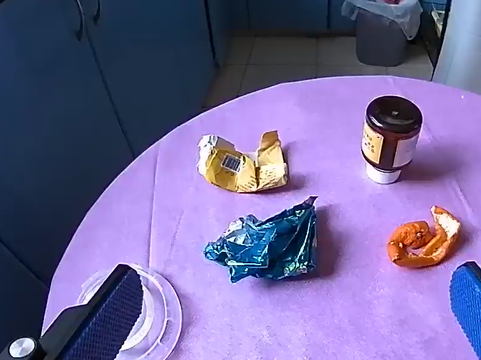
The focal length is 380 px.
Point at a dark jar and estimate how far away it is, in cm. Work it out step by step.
Location: (391, 138)
Opposite edges: (362, 132), (416, 147)
Size in pixels = √((416 − 362)² + (147 − 132)²) = 56 px
Physical size ≈ 4.2 cm
Distance from the camera = focal length × physical size / size in pixels = 380 × 4.2 / 56 = 28.5 cm
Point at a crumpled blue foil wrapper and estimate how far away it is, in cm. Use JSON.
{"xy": [266, 241], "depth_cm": 24.7}
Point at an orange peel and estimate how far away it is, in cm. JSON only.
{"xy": [424, 241], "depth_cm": 26.5}
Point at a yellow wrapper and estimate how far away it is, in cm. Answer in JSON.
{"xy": [242, 165], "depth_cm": 30.8}
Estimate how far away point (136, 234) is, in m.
0.284
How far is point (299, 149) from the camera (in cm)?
34.4
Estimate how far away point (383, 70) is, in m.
1.509
